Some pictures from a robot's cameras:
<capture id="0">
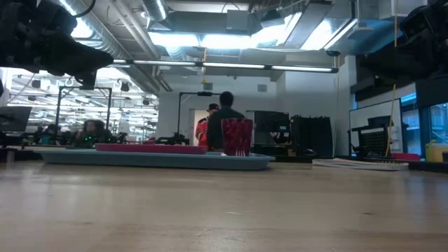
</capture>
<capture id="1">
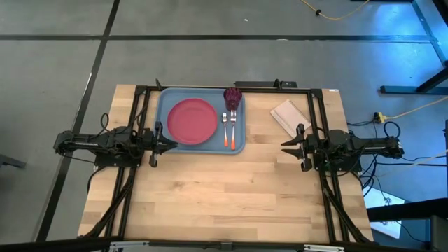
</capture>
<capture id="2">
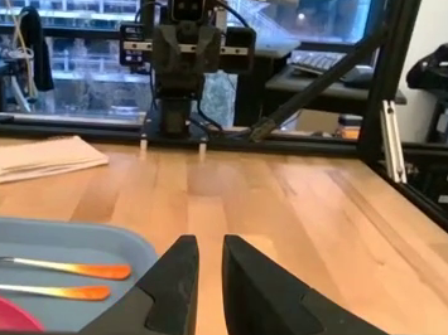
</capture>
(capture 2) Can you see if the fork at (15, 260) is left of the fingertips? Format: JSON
{"estimate": true}
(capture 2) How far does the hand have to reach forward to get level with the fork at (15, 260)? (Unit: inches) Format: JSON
{"estimate_in": 9.8}
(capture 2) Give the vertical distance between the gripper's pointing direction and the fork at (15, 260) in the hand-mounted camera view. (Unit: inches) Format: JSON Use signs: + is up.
{"up_in": -6.1}
